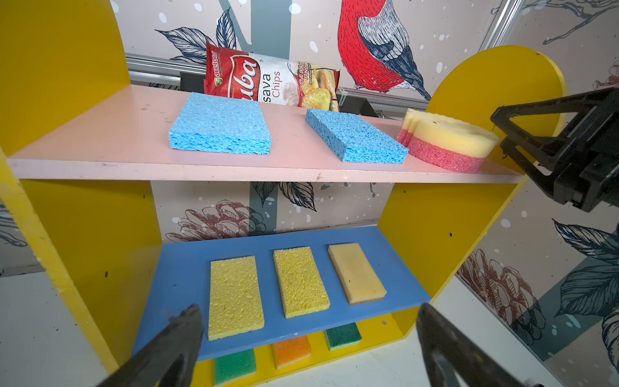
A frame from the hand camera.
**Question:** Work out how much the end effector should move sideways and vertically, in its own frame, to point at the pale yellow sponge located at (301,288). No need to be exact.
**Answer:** left 1 centimetre and down 22 centimetres

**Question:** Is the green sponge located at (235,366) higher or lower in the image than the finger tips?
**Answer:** lower

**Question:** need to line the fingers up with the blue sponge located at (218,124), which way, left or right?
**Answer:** left

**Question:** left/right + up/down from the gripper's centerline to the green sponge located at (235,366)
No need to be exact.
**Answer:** left 12 centimetres and down 34 centimetres

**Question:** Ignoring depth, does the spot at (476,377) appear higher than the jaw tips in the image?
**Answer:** no

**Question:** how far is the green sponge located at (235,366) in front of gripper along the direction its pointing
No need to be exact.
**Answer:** about 15 centimetres

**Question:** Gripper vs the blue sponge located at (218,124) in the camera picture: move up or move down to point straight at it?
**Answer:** up

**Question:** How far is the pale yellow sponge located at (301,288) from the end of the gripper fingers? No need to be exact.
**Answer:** about 30 centimetres

